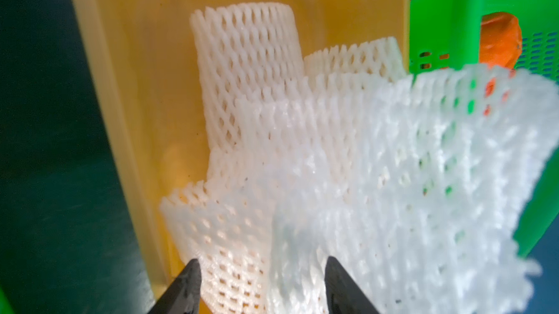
(1) Do we move right or left to line up with the yellow tub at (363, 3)?
Solution: Easy: right.
(2) Suppose you drive the end effector forward by 4 centimetres. Would you still come up short of the yellow tub? Return a boolean.
Solution: True
